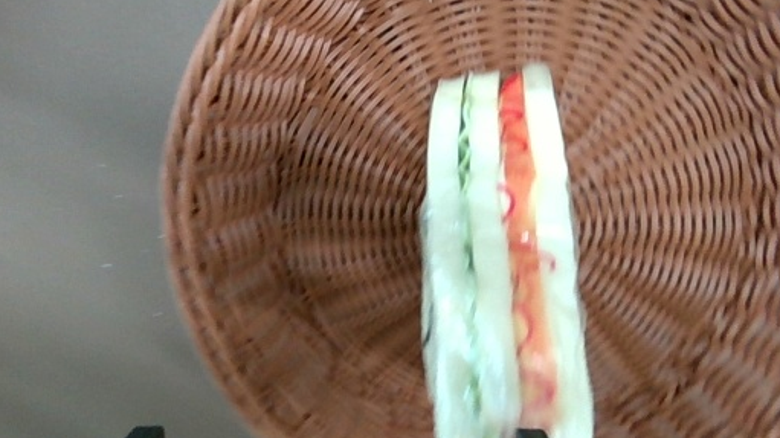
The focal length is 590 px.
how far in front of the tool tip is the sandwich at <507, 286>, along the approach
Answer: 1.3 in
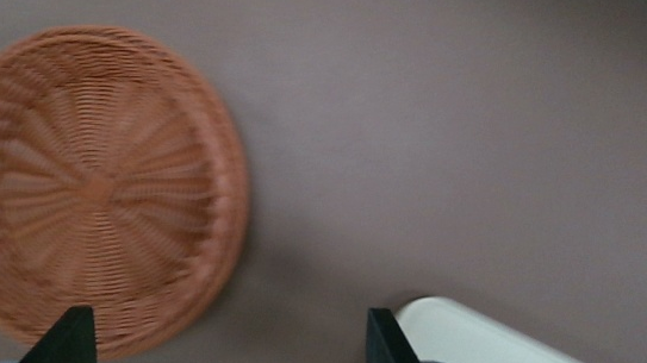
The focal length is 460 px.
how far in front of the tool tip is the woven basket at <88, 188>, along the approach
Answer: 11.3 in
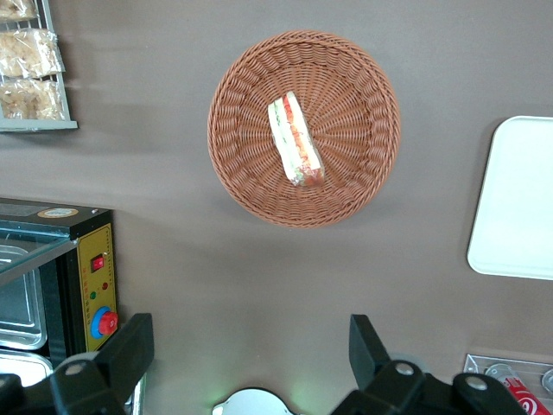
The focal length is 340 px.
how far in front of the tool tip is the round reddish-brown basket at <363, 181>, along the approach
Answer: 15.2 in
